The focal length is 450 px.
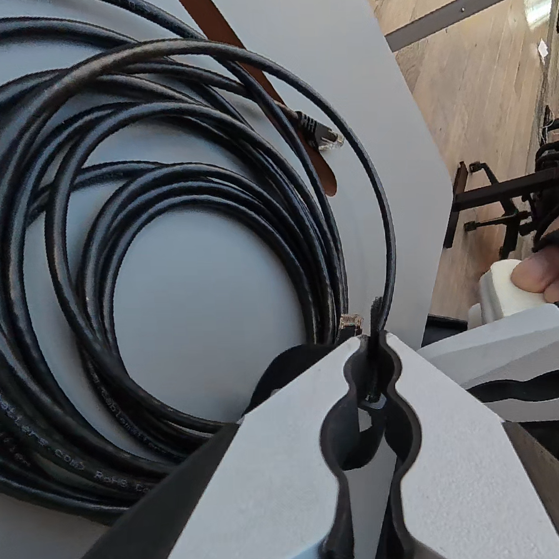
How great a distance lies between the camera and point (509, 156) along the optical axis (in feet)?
10.527

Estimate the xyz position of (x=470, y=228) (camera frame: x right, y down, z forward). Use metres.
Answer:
(1.069, -0.269, 2.404)

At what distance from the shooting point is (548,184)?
6.489ft

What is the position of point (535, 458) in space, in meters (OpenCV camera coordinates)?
(0.049, 0.033, 0.072)

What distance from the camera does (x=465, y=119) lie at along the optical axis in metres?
2.624

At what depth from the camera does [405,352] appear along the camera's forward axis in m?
0.115

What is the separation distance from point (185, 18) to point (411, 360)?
0.718 feet

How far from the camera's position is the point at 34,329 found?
18.2 cm

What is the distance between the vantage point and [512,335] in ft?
0.467

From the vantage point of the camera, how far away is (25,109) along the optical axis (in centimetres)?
18.2

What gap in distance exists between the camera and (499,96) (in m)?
3.197

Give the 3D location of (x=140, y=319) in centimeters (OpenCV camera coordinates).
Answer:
(-5.5, 2.1, 21.0)

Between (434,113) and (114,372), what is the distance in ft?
8.047

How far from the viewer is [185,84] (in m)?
0.252
